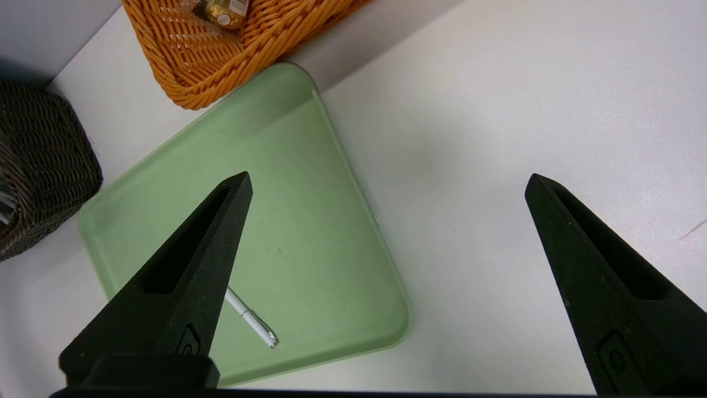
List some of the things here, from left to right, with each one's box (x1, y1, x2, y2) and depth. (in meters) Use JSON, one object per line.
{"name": "dark brown wicker basket", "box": [0, 79, 103, 261], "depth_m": 0.384}
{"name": "green tray", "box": [79, 64, 410, 386], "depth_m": 0.338}
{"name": "orange wicker basket", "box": [123, 0, 372, 109], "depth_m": 0.284}
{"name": "white pen", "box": [225, 287, 279, 348], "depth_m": 0.366}

